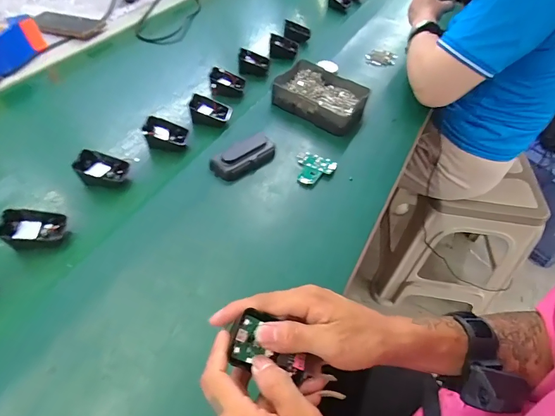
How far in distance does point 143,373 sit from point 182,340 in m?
0.048

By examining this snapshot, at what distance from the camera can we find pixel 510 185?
3.081ft

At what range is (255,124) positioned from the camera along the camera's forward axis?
2.155 ft

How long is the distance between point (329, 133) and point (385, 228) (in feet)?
1.534

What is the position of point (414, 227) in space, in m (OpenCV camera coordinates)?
(0.370, 0.053, 0.959)

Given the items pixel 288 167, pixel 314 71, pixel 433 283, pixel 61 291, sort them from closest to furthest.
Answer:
pixel 61 291 < pixel 288 167 < pixel 314 71 < pixel 433 283

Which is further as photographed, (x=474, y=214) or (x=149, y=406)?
(x=474, y=214)

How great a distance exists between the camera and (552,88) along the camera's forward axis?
2.145 feet

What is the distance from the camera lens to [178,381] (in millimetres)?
395

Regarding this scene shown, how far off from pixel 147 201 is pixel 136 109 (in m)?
0.478

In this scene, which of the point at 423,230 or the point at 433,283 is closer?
the point at 423,230

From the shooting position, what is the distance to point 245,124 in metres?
0.654

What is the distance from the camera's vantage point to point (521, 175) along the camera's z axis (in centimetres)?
96.9

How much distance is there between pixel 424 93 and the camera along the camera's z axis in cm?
68.6

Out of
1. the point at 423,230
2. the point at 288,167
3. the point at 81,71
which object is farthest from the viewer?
the point at 423,230

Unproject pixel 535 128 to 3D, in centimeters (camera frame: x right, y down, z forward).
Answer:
(53.4, -16.5, 71.9)

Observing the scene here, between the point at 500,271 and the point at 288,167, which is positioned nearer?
the point at 288,167

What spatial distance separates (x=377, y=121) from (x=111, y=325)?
1.817 feet

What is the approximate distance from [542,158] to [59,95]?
57.61 inches

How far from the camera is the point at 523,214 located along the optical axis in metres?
0.888

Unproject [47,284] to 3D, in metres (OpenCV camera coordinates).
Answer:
(-0.272, 0.091, 0.451)

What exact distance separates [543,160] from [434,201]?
2.125 feet

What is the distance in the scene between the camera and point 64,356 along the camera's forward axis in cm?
38.7
